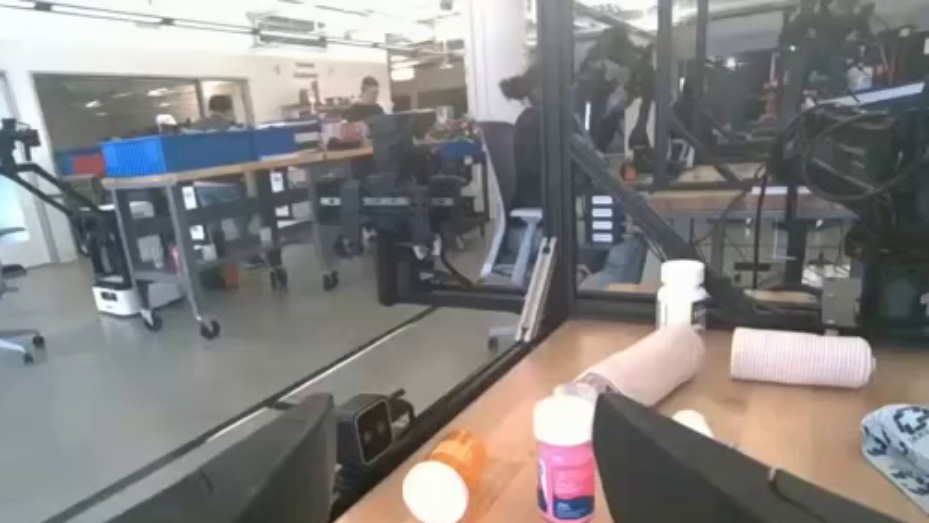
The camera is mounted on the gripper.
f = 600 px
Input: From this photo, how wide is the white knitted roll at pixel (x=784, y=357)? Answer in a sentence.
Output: A gripper closing on the white knitted roll at pixel (x=784, y=357) needs an opening of about 4.5 centimeters.
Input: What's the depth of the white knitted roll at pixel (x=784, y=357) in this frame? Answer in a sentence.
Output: Along the camera's viewing axis, the white knitted roll at pixel (x=784, y=357) is 53.7 centimeters out.
